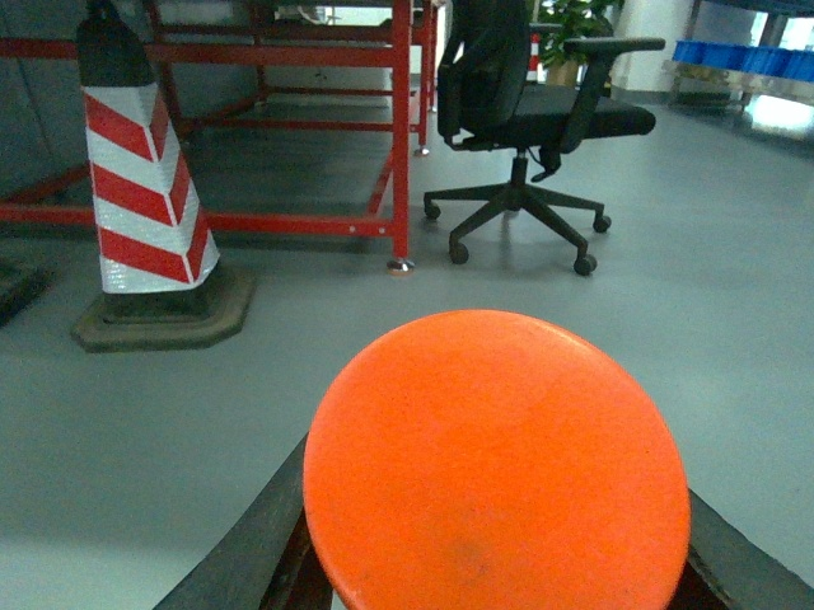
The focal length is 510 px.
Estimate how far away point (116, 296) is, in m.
1.129
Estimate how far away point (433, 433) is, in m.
0.063
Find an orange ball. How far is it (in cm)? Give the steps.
Pixel: (496, 472)
Opposite edges: (304, 460), (681, 460)
Size in the image = 681 - 304 = 377 px
Actual size ≈ 4.8 cm
Depth = focal length × actual size / size in the image = 510 × 4.8 / 377 = 6.5 cm
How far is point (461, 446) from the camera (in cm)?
6.2
